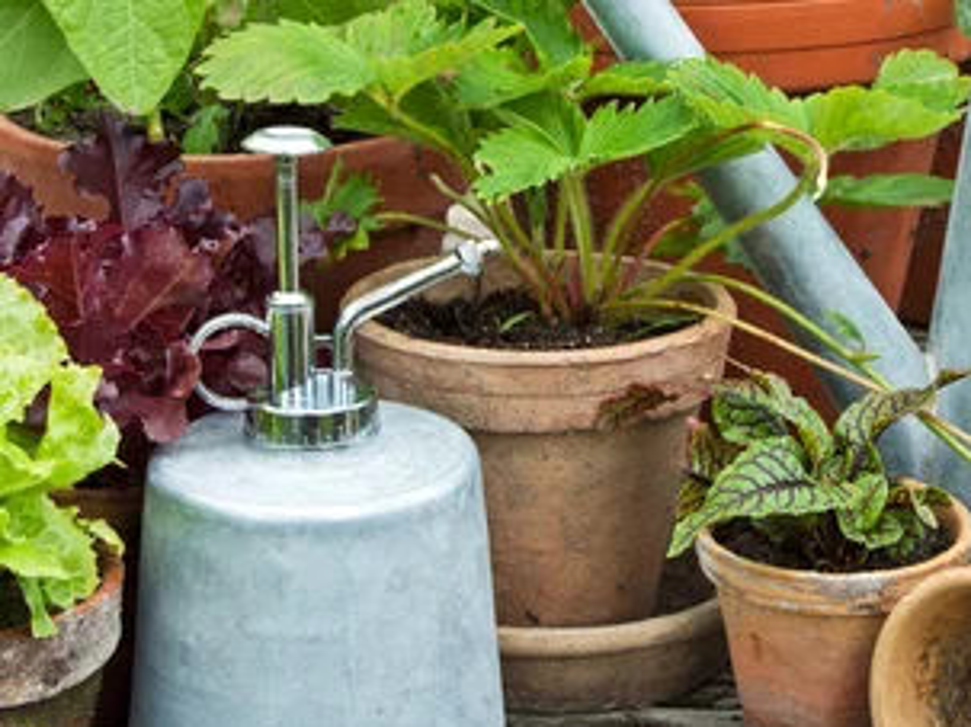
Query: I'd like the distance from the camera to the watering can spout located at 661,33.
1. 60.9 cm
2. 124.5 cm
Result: 2.
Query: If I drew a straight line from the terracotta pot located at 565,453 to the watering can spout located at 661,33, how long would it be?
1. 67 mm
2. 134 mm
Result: 2.
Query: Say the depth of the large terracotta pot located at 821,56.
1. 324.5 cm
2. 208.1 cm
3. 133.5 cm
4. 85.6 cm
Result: 3.
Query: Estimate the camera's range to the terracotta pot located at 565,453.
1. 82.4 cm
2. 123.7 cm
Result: 2.
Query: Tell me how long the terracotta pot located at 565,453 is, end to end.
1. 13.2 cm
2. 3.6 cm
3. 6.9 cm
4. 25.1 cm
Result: 1.
